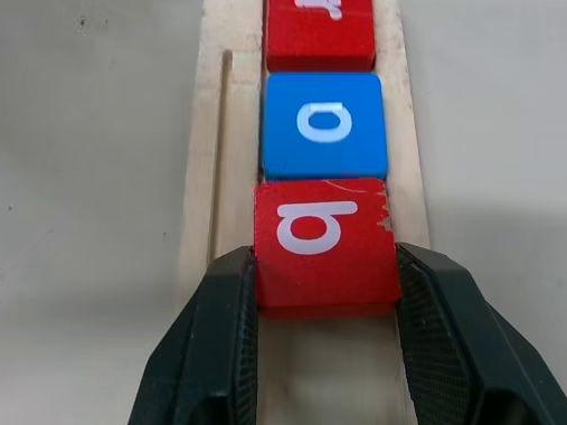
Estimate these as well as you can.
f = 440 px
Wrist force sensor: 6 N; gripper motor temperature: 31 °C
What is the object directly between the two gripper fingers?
A red block with a white letter
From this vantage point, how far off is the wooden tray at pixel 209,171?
Close to 116 millimeters.
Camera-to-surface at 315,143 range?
About 108 millimeters.
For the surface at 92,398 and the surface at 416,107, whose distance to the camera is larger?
The surface at 416,107, I'd say.
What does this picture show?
A black two-fingered gripper is at a red lettered block in a narrow wooden tray, with a blue block and another red block lined up behind it.
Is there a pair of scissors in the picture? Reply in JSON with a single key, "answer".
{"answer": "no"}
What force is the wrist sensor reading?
The wrist force sensor reads 6 N.
